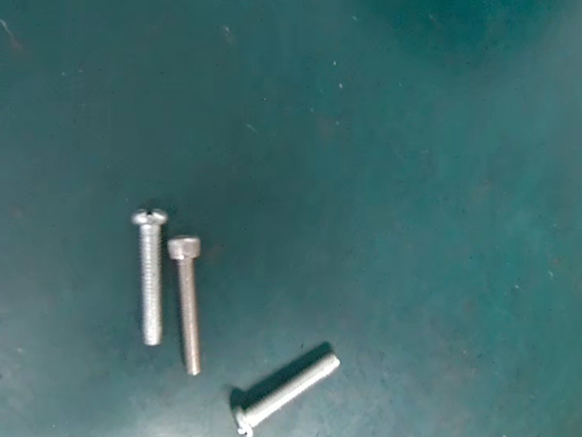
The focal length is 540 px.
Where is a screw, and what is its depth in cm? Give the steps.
Position in the image: (184, 247)
Endpoints: (183, 236), (183, 353)
Size in the image = 353 − 236 = 117 px
True size ≈ 3.0 cm
Depth = focal length × true size / size in the image = 540 × 3.0 / 117 = 13.8 cm
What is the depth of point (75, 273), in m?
0.14
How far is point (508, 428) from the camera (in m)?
0.18
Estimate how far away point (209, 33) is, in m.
0.14
